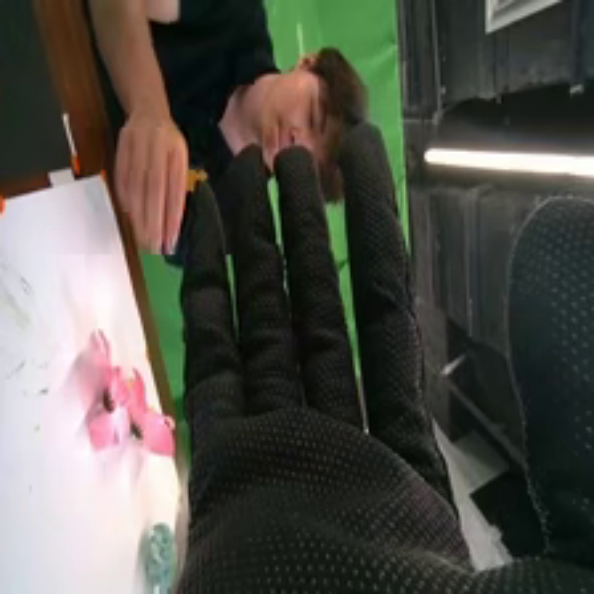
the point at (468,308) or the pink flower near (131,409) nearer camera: The pink flower near (131,409).
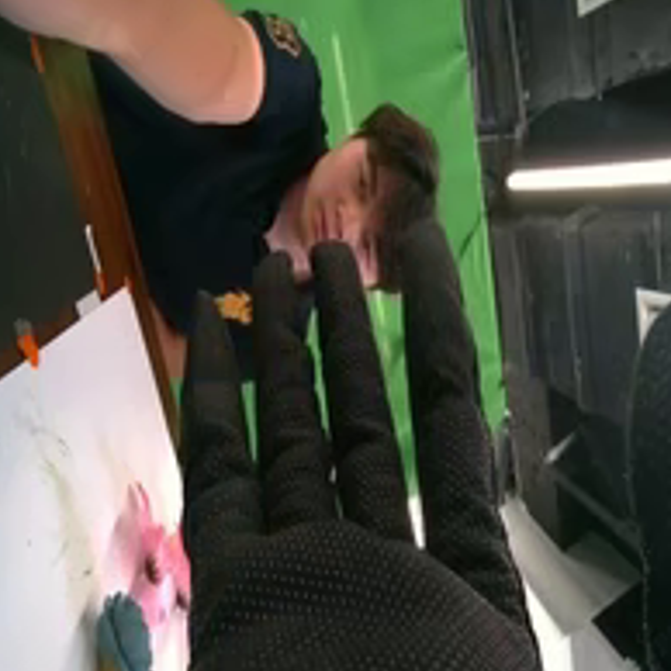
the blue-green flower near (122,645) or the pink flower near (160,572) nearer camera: The blue-green flower.
